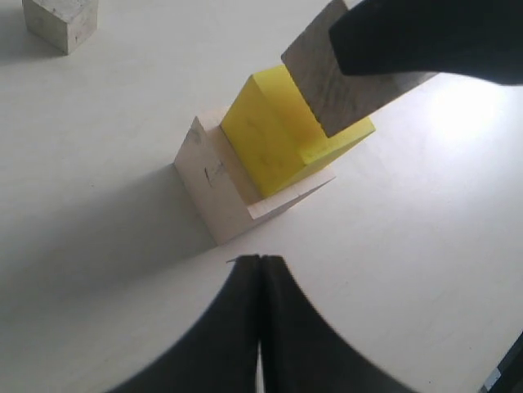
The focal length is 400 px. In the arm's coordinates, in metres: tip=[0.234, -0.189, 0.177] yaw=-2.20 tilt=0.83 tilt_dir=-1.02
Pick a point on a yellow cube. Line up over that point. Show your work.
Yellow cube: pixel (276, 137)
Going straight down, the gripper lands at: (157, 319)
Error right in the image: about 0.037 m
Error up in the image: about 0.091 m
Image right, in the arm's axes = (cos(yaw), sin(yaw)) = (cos(-2.20), sin(-2.20)) = (-0.589, -0.808)
Image up, in the arm's axes = (-sin(yaw), cos(yaw)) = (0.808, -0.589)
Move = error right * image right + error up * image up = 0.037 * (-0.589, -0.808) + 0.091 * (0.808, -0.589) = (0.052, -0.083) m
Target = tip + move = (0.234, -0.189) + (0.052, -0.083) = (0.286, -0.272) m
Distance to move = sqrt(0.052^2 + (-0.083)^2) = 0.098 m
Lined up already (within 0.02 m)? 0.098 >= 0.02, so no
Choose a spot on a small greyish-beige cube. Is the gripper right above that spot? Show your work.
Small greyish-beige cube: pixel (64, 22)
Going straight down, the gripper lands at: (157, 319)
Error right in the image: about -0.093 m
Error up in the image: about 0.208 m
Image right, in the arm's axes = (cos(yaw), sin(yaw)) = (cos(-2.20), sin(-2.20)) = (-0.589, -0.808)
Image up, in the arm's axes = (-sin(yaw), cos(yaw)) = (0.808, -0.589)
Move = error right * image right + error up * image up = -0.093 * (-0.589, -0.808) + 0.208 * (0.808, -0.589) = (0.223, -0.047) m
Target = tip + move = (0.234, -0.189) + (0.223, -0.047) = (0.457, -0.236) m
Distance to move = sqrt(0.223^2 + (-0.047)^2) = 0.228 m
Lined up (within 0.02 m)? 0.228 >= 0.02, so no
